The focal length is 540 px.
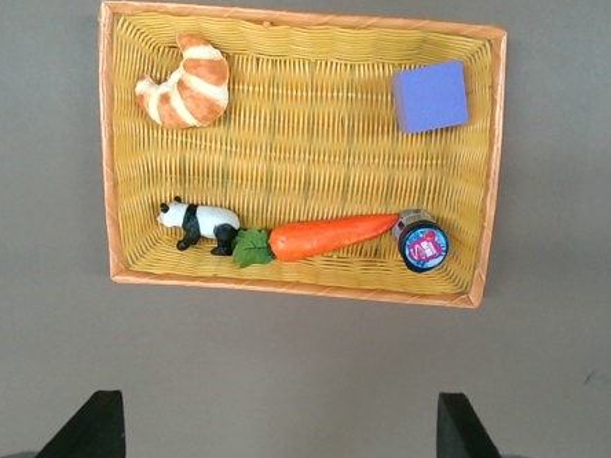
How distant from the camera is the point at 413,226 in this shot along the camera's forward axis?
0.531 meters

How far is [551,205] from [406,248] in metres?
0.204

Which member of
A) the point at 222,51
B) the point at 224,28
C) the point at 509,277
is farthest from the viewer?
the point at 509,277

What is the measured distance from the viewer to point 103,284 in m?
0.633

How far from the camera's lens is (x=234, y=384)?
0.652 metres

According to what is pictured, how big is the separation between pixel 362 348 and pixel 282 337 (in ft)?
0.315

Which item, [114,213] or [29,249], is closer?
[114,213]

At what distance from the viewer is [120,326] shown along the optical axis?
0.642 metres

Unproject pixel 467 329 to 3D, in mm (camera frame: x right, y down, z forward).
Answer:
(192, 119, 629)

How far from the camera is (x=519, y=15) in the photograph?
558 millimetres

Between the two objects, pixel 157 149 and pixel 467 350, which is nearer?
pixel 157 149

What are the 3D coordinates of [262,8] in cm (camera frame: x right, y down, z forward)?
(-4.6, -23.5, 56.6)

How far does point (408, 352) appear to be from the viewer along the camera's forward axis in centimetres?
63.7

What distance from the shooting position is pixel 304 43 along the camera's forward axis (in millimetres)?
544

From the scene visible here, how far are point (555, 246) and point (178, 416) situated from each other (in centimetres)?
49.5

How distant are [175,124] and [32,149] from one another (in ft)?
0.593

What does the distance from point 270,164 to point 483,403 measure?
0.387 m

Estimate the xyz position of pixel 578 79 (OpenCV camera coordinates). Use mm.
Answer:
(297, -163, 569)

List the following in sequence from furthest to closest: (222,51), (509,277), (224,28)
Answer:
1. (509,277)
2. (222,51)
3. (224,28)

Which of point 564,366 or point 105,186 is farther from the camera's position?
point 564,366

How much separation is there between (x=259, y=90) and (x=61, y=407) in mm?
460

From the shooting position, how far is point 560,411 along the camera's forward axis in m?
0.646

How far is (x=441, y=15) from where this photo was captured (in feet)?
1.840
